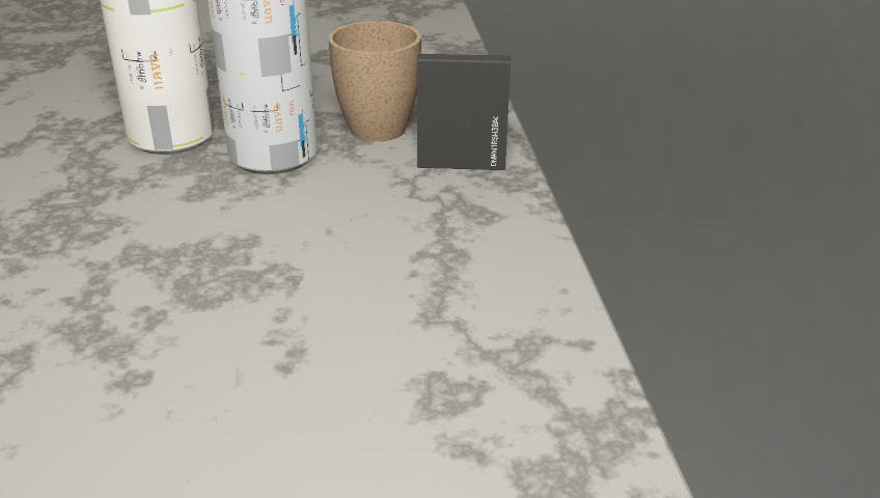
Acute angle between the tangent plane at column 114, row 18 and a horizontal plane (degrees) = 90
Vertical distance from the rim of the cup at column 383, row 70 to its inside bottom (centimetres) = 5.9
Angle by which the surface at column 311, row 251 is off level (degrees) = 0
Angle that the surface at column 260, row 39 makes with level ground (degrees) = 90
